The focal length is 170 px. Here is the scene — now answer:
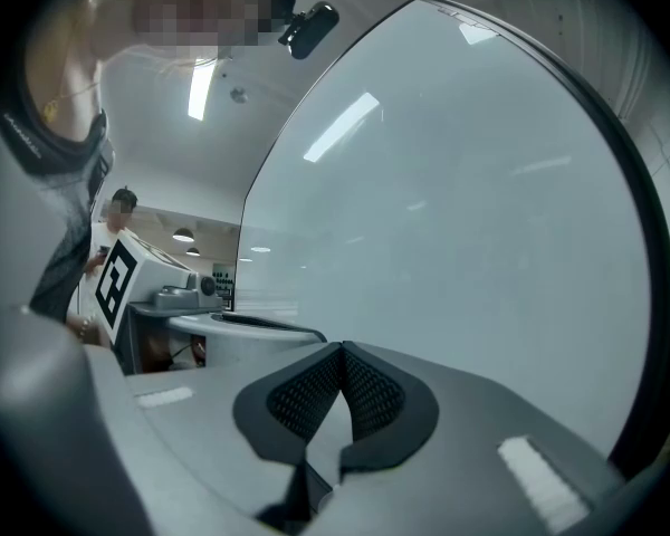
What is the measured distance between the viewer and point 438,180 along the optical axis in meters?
0.10

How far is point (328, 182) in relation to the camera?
21.9 cm

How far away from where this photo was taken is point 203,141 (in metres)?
1.66

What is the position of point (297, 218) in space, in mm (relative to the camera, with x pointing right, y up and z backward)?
(-66, 88, -287)

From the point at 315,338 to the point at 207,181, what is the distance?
338.3 centimetres

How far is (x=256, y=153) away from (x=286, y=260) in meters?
2.72

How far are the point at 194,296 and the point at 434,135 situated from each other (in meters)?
0.24

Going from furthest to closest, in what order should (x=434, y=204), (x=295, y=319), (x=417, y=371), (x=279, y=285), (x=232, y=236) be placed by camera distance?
(x=232, y=236) → (x=279, y=285) → (x=295, y=319) → (x=434, y=204) → (x=417, y=371)

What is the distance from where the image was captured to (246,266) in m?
0.65

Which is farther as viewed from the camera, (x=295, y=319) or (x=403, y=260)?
(x=295, y=319)

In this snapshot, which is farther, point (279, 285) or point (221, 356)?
point (279, 285)

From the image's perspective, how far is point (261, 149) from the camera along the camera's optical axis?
207.5cm

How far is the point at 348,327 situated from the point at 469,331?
11.3cm

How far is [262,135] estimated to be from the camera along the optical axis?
6.168 ft

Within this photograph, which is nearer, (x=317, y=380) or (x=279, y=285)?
(x=317, y=380)

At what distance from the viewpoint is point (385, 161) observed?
0.14 metres

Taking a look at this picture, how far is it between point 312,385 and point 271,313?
0.32 m

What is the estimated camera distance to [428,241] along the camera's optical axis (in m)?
0.11

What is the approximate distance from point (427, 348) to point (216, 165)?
126.72 inches

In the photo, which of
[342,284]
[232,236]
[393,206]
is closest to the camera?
[393,206]

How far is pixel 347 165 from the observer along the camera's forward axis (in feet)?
0.62

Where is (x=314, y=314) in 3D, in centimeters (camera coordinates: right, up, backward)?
(-2.8, -6.3, -22.6)

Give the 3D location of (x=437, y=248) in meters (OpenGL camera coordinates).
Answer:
(0.071, 0.013, -0.105)
